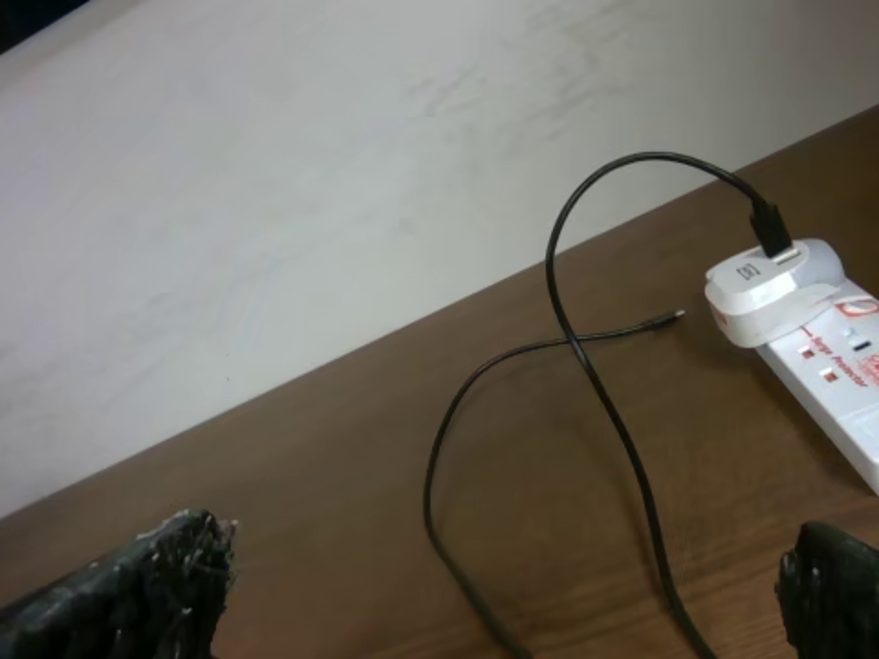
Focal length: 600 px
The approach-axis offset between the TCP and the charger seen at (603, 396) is 10.4 inches.
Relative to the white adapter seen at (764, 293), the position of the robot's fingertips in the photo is lower.
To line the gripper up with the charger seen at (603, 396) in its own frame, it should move 2.3 inches right and 5.2 inches down.
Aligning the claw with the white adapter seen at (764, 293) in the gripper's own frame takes 5.3 inches right and 1.8 inches down.
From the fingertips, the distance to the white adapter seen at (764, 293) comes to 10.6 inches.
